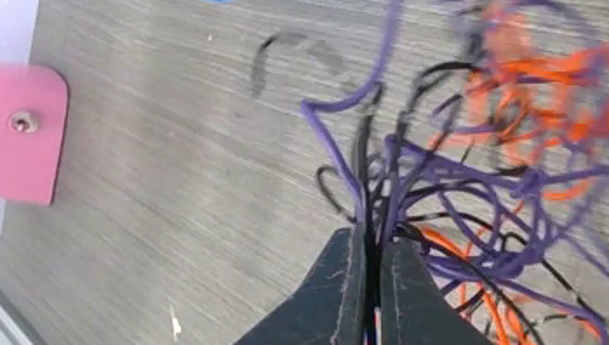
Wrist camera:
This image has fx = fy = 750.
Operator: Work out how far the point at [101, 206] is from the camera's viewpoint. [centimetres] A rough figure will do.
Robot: 59
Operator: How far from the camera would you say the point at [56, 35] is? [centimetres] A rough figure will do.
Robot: 68
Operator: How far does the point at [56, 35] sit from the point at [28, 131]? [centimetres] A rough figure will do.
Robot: 9
